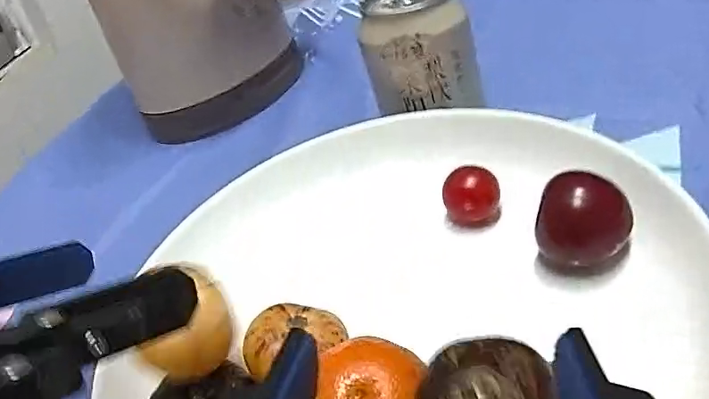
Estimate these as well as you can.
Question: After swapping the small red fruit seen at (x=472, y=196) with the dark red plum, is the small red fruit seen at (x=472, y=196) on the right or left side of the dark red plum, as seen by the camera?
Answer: right

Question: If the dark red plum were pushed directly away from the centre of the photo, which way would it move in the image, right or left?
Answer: right

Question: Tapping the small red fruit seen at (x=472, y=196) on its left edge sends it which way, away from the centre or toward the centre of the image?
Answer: away from the centre

